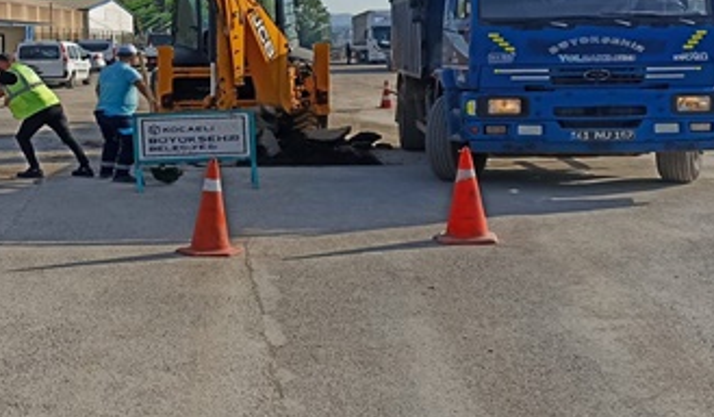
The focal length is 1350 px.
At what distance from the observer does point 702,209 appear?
12.4 metres

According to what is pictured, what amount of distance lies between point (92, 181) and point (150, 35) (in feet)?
19.1

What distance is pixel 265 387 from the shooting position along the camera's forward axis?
6.53 meters

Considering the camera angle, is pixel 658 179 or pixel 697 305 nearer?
pixel 697 305

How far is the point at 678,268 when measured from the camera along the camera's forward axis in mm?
9534

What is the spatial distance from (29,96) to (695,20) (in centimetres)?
730

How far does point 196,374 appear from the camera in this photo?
675cm

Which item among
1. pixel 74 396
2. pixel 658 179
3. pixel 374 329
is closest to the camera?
pixel 74 396

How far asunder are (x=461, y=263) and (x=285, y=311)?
1.90m

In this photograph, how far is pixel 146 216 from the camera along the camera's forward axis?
12262mm

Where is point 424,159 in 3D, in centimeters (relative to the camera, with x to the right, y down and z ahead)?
(86, -64, 1762)

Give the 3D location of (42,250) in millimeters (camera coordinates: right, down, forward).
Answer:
(-2425, 331, 10332)

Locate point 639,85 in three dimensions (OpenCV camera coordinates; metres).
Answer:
(2.67, -1.17, 13.01)

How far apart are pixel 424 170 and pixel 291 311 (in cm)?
794

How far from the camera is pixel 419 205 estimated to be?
12.8m

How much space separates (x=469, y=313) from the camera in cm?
811

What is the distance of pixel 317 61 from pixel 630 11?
555 centimetres

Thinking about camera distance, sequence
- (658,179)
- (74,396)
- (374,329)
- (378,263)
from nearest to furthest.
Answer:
(74,396), (374,329), (378,263), (658,179)

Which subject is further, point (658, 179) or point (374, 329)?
point (658, 179)

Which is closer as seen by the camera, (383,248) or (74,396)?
(74,396)

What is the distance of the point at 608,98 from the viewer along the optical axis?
42.7 ft

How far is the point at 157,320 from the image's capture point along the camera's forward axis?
26.1 feet

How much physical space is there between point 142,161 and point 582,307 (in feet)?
22.2
